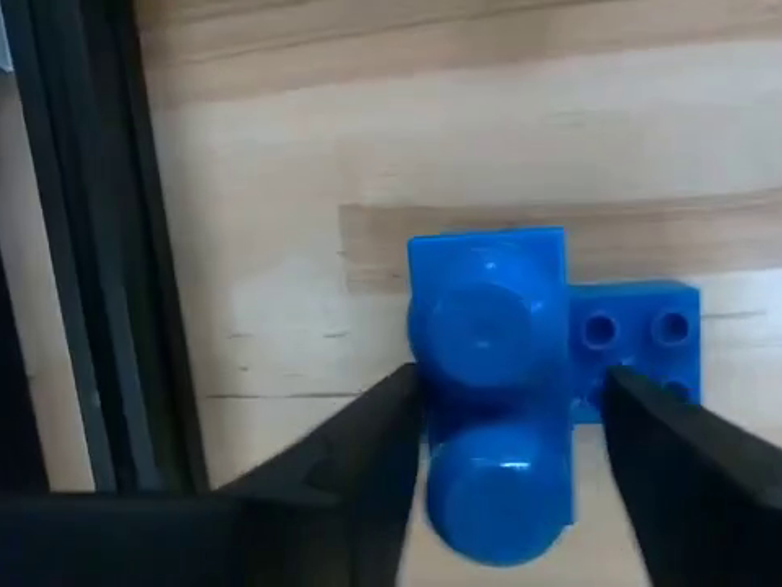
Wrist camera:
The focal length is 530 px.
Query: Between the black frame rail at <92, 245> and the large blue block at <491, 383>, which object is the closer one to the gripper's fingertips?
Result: the large blue block
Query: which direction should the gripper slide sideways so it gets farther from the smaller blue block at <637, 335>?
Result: left
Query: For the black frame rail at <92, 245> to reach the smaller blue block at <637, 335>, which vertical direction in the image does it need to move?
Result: down
